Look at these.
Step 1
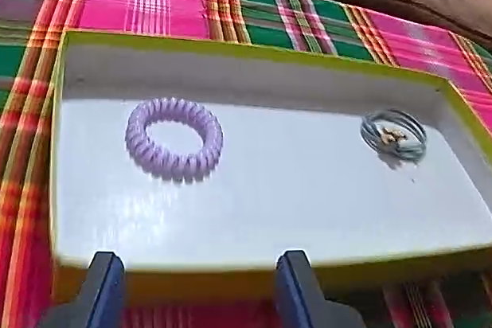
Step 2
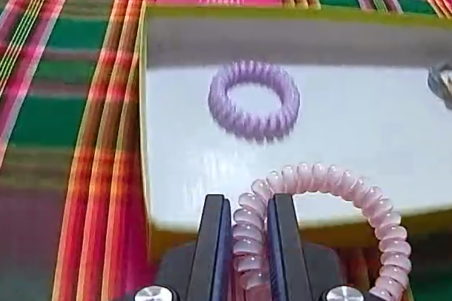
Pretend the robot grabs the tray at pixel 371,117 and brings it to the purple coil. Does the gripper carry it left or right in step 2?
left
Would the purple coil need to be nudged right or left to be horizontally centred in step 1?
right
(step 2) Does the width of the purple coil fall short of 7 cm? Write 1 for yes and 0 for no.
1
